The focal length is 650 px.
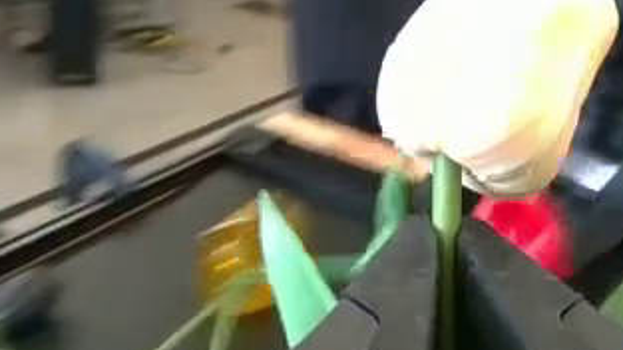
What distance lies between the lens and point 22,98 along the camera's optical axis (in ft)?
10.242

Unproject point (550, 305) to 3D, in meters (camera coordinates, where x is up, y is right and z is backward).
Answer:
(-0.015, 0.027, -0.071)

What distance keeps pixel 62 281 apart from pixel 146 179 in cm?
14.3

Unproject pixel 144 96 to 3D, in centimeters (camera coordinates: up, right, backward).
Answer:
(39.8, -82.2, -331.9)

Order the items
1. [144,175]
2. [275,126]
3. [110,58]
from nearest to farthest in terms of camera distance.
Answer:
[144,175], [275,126], [110,58]

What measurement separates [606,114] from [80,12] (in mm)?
3310

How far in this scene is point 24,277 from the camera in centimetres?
47.0

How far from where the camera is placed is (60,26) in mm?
3229

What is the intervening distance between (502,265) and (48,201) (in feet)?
7.915

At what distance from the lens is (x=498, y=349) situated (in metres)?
0.070

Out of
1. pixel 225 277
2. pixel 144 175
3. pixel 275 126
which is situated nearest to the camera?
pixel 225 277

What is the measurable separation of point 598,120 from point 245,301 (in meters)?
0.319

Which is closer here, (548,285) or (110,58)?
(548,285)

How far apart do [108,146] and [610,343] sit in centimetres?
282.6

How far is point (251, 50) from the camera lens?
427.1 cm

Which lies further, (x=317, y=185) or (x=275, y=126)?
(x=275, y=126)

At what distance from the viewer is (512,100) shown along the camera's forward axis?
0.285 feet

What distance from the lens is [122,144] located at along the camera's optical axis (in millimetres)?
2787

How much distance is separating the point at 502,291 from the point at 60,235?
0.534 m

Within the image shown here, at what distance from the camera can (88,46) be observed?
329.1 cm

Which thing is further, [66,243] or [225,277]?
[66,243]

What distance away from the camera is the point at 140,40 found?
413.5 centimetres

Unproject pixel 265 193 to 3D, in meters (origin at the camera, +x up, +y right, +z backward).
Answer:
(-0.018, -0.045, -0.673)
